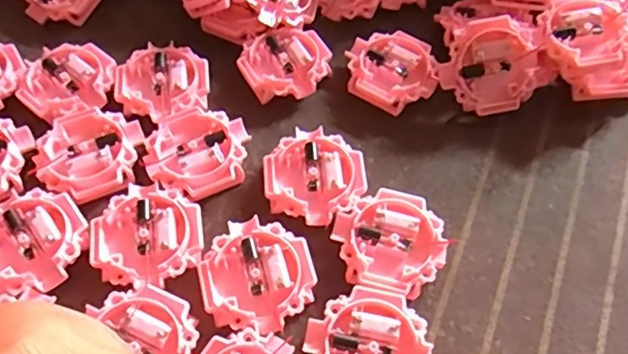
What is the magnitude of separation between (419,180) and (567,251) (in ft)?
0.275

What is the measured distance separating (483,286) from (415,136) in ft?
0.308

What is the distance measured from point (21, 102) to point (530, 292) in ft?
0.958

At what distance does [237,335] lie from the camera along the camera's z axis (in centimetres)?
24.3

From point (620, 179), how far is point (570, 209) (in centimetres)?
3.8

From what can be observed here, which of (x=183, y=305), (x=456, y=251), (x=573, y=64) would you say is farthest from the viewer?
(x=573, y=64)

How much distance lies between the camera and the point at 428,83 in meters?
0.325

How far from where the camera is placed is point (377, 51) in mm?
330

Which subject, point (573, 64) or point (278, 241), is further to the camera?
point (573, 64)

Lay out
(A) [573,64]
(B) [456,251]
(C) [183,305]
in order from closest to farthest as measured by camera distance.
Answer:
(C) [183,305] → (B) [456,251] → (A) [573,64]

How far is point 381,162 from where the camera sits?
0.307 metres

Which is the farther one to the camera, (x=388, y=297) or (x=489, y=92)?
(x=489, y=92)

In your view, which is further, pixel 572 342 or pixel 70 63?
pixel 70 63

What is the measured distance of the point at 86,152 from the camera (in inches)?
11.31

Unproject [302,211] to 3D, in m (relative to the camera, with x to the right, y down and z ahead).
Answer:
(-0.006, 0.017, 0.277)

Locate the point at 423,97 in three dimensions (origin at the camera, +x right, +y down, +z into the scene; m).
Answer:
(0.064, -0.047, 0.320)

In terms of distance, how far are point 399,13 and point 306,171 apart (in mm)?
143

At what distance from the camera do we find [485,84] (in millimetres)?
314

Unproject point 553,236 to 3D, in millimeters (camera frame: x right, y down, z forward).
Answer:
(126, 31, 287)

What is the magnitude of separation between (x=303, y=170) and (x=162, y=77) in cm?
10.2

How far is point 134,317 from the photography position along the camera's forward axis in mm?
244

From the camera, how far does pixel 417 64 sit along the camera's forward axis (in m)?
0.328

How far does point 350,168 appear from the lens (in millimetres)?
288
